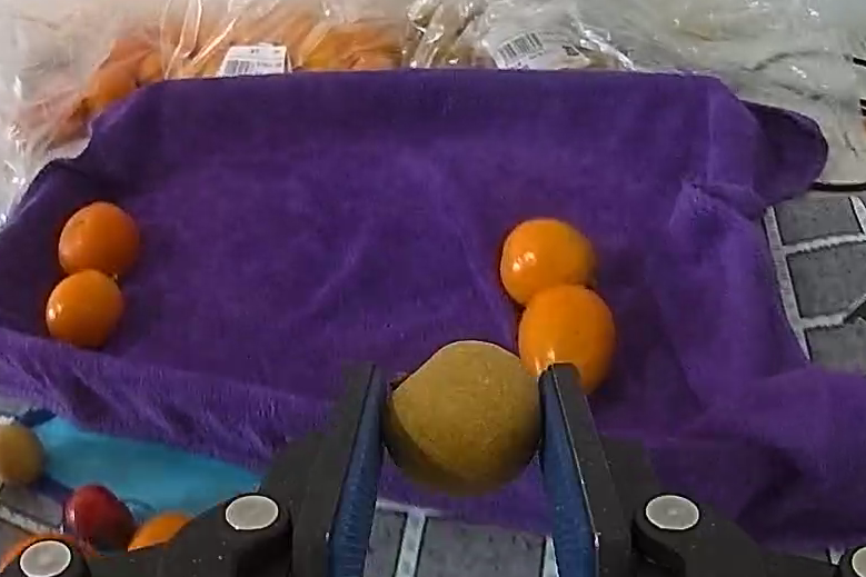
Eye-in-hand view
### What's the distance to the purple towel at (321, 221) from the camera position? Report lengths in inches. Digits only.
12.3

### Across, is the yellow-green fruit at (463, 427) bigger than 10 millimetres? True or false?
true

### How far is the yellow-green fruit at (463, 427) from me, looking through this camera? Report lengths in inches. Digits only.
4.1

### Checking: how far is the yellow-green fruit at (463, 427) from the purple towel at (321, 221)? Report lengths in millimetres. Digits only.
220

